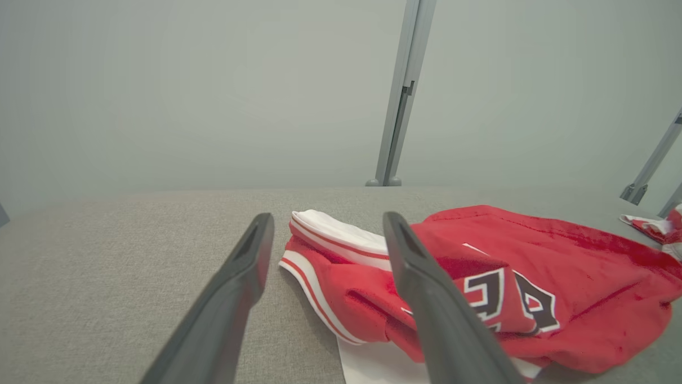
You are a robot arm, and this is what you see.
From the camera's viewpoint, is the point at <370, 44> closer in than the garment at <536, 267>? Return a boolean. False
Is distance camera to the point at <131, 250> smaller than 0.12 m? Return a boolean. False
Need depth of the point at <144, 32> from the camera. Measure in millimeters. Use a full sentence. Seen from the camera, the point at <144, 32> lies at a depth of 528 mm.
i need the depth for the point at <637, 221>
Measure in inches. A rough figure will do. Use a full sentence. The camera is separated from the point at <637, 221> by 17 in.
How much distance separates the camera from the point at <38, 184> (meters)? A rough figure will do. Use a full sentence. The point at <38, 184> lies at roughly 0.61 m from the camera.
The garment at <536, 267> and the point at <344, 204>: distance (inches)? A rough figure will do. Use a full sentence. The distance of the garment at <536, 267> from the point at <344, 204> is about 9 in.
